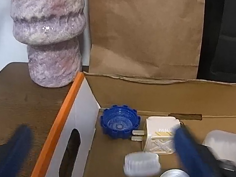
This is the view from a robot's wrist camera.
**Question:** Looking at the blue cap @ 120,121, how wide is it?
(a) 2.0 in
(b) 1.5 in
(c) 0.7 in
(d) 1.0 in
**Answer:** a

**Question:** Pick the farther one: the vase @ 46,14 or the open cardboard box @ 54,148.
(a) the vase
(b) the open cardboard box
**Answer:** a

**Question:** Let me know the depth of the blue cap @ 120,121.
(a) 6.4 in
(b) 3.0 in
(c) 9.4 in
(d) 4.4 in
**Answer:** c

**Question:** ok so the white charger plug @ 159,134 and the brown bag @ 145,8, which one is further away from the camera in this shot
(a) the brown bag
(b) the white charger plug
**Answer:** a

